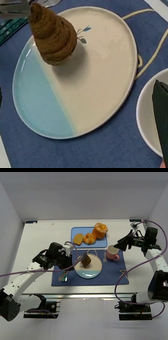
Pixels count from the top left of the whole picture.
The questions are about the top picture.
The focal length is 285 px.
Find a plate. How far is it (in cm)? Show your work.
Location: (103, 70)
Endpoints: (21, 119), (129, 28)
Size in the image = √((129 − 21)² + (119 − 28)²) = 141 px
Physical size ≈ 20.7 cm
Depth = focal length × physical size / size in the image = 285 × 20.7 / 141 = 41.8 cm
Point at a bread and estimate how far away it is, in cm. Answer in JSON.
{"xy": [52, 34], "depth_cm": 37.0}
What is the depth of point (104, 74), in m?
0.393
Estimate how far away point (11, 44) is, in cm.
51.7
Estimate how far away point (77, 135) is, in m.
0.369
